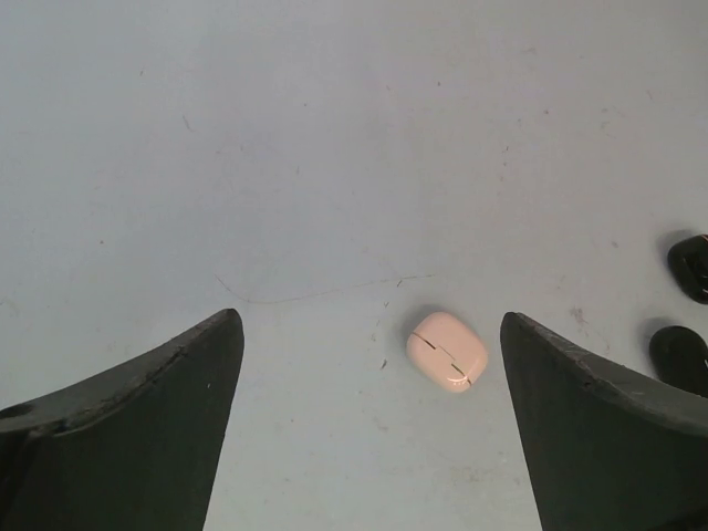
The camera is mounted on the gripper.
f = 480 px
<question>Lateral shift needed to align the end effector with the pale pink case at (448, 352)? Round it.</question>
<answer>5 centimetres right.</answer>
